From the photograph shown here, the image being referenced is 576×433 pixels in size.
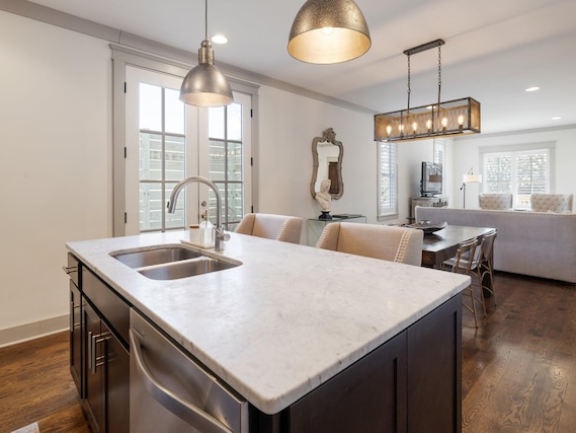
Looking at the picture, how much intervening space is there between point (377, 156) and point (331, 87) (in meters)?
2.01

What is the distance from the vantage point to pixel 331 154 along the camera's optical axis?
517cm

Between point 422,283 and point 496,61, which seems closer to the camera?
point 422,283

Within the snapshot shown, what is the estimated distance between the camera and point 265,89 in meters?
4.22

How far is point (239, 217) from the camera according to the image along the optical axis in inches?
156

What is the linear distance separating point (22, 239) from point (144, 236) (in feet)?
4.19

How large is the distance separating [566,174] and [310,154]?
6790mm

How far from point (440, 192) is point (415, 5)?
605 cm

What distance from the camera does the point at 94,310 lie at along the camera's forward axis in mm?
1342

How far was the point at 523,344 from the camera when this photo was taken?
250 cm

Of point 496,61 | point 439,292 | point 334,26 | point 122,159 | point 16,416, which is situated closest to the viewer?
point 439,292

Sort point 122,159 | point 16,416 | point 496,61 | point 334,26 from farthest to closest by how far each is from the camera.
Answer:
point 496,61 → point 122,159 → point 16,416 → point 334,26

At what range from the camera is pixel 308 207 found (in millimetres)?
4873

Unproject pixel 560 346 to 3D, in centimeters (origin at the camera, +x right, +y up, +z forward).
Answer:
(206, -98, 246)

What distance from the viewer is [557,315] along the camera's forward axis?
305 cm

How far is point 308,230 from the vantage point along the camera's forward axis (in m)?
4.89

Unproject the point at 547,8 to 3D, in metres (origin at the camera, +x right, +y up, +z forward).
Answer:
(2.12, 1.70, 2.67)

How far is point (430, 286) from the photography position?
1.06 meters

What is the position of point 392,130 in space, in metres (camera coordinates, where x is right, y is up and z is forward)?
(1.29, 1.07, 4.02)

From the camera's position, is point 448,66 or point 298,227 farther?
point 448,66

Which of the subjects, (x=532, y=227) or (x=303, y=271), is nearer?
(x=303, y=271)

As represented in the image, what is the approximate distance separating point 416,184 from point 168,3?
6.41 meters

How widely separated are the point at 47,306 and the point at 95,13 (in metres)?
2.49
